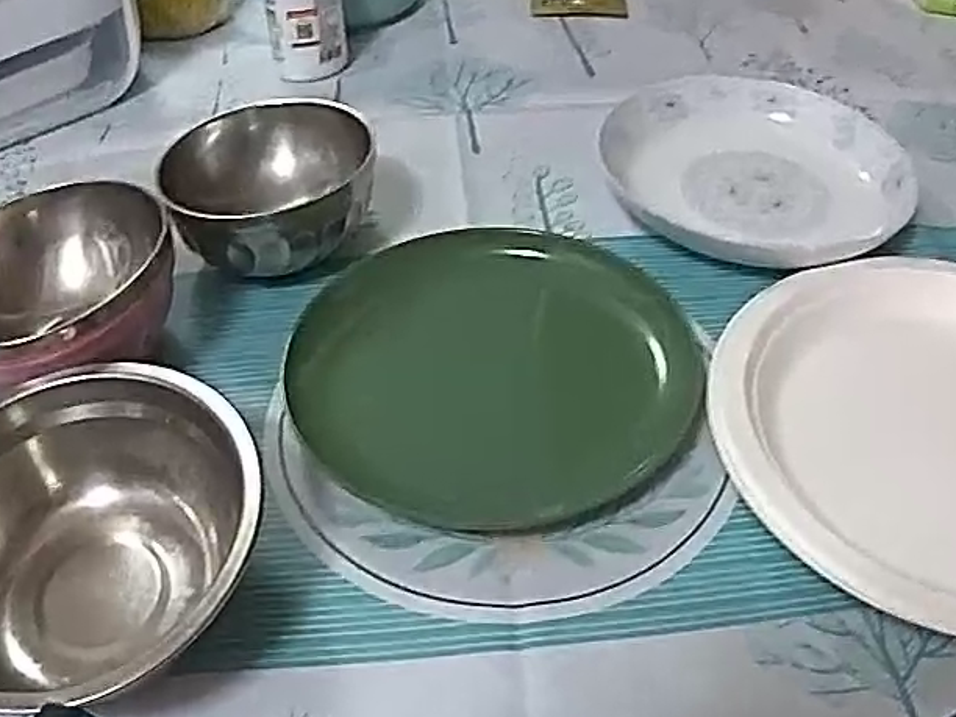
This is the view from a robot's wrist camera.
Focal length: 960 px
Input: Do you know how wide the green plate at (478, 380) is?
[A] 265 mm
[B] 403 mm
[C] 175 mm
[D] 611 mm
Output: C
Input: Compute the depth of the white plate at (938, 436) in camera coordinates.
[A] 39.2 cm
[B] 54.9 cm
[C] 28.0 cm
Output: A
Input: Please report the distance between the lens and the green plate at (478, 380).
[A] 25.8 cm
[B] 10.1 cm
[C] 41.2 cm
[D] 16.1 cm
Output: C
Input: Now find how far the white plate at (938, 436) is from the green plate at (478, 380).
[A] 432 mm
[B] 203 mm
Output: B
